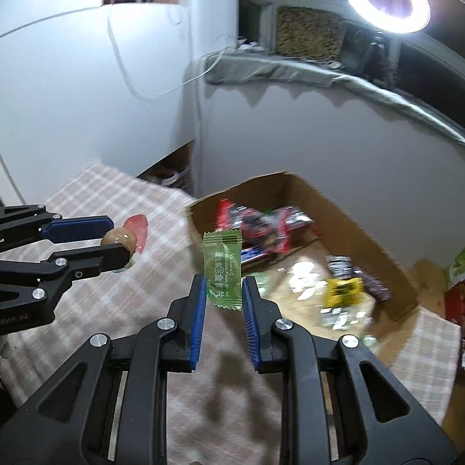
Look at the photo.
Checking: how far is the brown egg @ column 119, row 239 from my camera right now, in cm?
14 cm.

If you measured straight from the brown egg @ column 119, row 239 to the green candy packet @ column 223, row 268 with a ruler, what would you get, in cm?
7 cm.

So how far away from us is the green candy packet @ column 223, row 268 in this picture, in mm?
125 mm.

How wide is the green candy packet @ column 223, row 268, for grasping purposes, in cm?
2 cm.

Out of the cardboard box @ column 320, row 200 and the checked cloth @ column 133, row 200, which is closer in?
The cardboard box.

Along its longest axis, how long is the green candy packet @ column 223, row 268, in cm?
5 cm.

